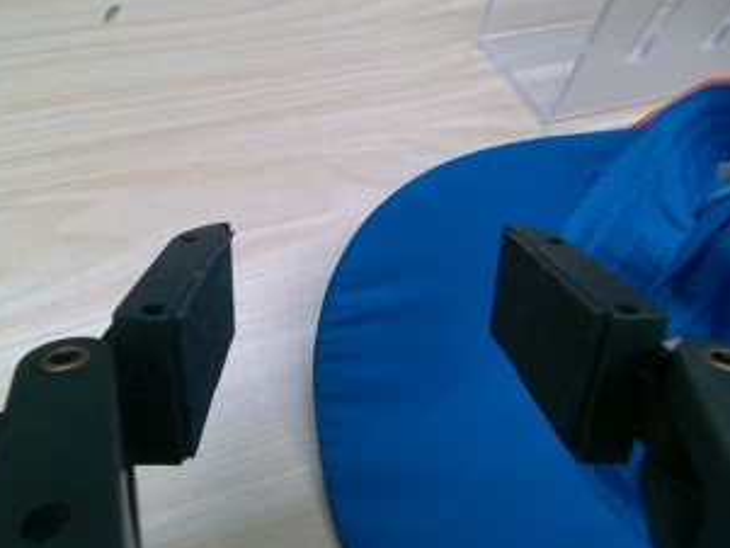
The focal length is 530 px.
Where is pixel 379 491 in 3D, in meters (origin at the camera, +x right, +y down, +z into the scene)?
(0.004, 0.058, 0.142)

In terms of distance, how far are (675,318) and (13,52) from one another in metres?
0.288

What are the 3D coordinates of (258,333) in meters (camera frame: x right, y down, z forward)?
(-0.034, 0.019, 0.167)

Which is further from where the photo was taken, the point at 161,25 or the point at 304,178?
the point at 161,25

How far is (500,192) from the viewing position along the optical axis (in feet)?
0.532

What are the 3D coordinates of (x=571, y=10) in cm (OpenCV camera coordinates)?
(10.4, -13.4, 27.1)

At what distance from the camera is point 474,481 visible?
0.483ft

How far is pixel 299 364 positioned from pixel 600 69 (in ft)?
0.552

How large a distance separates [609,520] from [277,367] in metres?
0.102

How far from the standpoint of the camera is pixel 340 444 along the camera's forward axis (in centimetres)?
14.5

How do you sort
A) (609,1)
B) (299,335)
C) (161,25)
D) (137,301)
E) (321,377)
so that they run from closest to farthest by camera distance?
(137,301)
(321,377)
(299,335)
(609,1)
(161,25)

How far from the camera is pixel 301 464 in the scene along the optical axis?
0.480ft

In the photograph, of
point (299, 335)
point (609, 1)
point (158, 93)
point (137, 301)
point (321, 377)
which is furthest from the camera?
point (158, 93)

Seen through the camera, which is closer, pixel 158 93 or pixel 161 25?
pixel 158 93

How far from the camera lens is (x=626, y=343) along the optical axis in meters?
0.076

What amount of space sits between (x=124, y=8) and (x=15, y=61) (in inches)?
2.37

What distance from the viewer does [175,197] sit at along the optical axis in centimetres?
19.2

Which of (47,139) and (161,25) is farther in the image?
(161,25)

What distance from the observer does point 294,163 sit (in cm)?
20.8

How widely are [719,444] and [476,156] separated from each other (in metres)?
0.113

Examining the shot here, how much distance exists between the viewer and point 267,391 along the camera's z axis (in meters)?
0.157

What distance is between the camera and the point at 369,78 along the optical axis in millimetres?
242

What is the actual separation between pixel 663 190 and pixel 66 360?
169 mm
